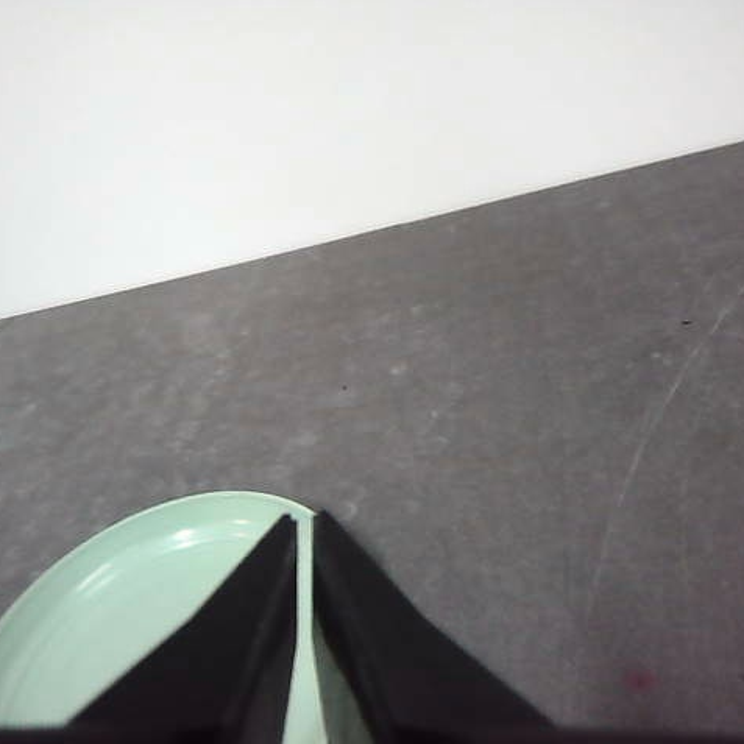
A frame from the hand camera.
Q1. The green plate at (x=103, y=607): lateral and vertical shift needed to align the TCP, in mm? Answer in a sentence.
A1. To line the gripper up with the green plate, it should move 110 mm left and 194 mm down.

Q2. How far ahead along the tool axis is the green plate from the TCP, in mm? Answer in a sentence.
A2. To be level with the green plate, the gripper must still advance 213 mm.

